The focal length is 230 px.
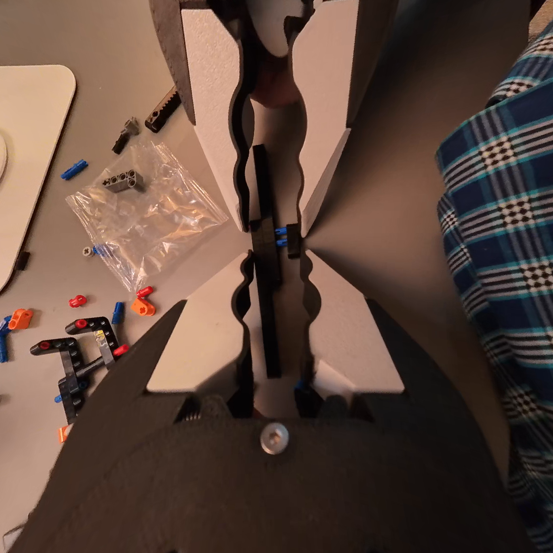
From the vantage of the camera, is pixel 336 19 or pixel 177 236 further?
pixel 177 236

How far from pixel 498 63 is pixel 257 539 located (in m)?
0.261

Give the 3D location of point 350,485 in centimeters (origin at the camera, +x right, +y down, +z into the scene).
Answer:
(1.4, 3.9, 4.3)

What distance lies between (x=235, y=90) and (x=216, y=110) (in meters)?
0.013

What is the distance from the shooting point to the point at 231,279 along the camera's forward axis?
106 mm

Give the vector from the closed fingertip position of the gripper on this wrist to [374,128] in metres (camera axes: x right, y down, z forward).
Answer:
(0.068, -0.086, 0.008)

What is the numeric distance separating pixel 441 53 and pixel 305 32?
135 mm

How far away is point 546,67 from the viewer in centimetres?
7.6

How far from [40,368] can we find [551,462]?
0.973 feet

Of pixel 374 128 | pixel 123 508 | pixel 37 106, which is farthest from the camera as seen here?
pixel 37 106

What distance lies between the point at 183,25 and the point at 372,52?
79mm

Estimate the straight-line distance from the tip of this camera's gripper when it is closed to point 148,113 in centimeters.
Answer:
17.0

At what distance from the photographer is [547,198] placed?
6.7 cm

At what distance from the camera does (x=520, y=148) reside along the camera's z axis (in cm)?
6.9

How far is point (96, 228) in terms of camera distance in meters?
0.186

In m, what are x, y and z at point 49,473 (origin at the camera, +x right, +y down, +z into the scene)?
(-0.156, 0.135, 0.159)

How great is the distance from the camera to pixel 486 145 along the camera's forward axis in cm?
7.5

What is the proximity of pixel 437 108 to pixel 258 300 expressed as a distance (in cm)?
17.5

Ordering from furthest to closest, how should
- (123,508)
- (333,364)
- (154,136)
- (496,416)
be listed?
(154,136), (496,416), (333,364), (123,508)

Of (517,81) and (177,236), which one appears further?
(177,236)

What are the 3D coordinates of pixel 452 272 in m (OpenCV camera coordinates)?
(0.090, -0.002, 0.119)

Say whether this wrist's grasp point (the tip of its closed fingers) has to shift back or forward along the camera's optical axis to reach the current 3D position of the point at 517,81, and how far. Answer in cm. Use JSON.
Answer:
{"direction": "back", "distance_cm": 7.2}

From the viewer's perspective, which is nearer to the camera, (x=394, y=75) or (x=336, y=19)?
(x=336, y=19)

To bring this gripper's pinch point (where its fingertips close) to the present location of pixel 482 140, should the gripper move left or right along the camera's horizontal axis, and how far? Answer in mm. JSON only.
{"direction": "right", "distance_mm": 67}

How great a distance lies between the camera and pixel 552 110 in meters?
0.063

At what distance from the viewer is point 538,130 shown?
66 mm

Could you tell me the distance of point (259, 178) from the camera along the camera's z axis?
0.165m
